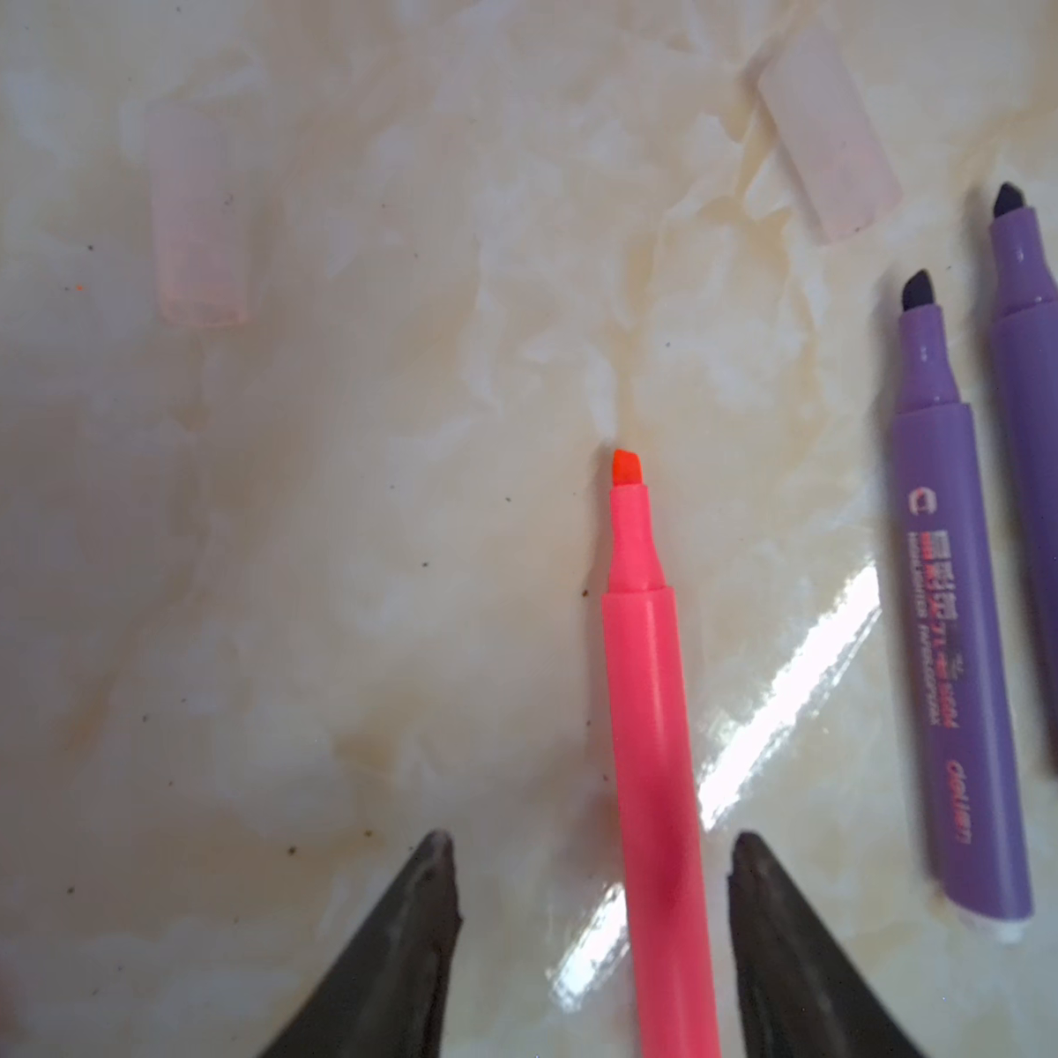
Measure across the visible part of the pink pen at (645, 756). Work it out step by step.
True size ~ 1.5 cm
Endpoints: (615, 759), (689, 752)
Size in the image = sqrt((689 - 615)**2 + (759 - 752)**2) = 74 px
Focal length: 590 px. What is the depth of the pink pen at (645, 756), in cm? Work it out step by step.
Depth = focal length * true size / size in the image = 590 * 1.5 / 74 = 12.0 cm
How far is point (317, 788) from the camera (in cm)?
12.3
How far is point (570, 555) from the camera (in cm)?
12.6
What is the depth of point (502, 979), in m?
0.12
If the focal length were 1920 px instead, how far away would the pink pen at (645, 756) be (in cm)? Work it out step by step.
Depth = focal length * true size / size in the image = 1920 * 1.5 / 74 = 38.9 cm
